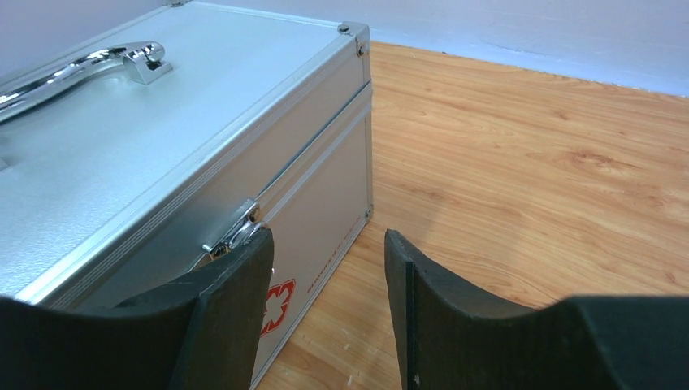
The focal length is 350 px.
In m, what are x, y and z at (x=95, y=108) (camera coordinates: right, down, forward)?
(-0.110, -0.038, 0.155)

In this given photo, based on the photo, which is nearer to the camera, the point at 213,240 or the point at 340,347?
the point at 213,240

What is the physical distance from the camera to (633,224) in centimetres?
27.7

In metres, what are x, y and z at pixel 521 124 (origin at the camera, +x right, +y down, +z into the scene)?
(0.193, -0.073, 0.373)

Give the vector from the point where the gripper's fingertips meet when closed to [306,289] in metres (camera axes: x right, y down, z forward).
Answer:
(-0.017, 0.045, 0.085)

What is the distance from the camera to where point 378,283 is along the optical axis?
26.0 centimetres

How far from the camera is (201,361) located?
7.3 centimetres

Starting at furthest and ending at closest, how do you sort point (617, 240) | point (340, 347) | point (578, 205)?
point (578, 205)
point (617, 240)
point (340, 347)

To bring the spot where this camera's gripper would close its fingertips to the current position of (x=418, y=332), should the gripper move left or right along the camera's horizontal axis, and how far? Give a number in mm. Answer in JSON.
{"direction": "right", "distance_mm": 24}

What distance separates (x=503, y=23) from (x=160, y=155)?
476 mm

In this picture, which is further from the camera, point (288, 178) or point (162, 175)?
point (288, 178)

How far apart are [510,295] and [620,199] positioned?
5.70 inches

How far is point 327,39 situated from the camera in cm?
18.3

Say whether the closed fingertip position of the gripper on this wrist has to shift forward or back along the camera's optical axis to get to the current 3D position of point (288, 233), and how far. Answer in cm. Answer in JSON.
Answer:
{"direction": "forward", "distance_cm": 3.7}

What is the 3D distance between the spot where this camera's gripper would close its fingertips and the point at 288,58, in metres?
0.091

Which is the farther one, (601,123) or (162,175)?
(601,123)

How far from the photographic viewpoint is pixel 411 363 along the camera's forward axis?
0.295 ft

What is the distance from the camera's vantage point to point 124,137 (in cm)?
13.7

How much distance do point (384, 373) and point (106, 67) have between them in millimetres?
232

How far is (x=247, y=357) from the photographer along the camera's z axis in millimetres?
109

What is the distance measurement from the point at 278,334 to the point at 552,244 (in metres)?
0.217

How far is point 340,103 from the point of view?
189 mm

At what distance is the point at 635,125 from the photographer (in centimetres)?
35.8

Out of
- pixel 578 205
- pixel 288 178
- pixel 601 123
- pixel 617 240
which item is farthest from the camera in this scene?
pixel 601 123

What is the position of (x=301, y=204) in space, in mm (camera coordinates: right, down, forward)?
(-22, 6, 188)

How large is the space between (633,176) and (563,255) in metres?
0.123

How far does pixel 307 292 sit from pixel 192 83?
0.481 ft
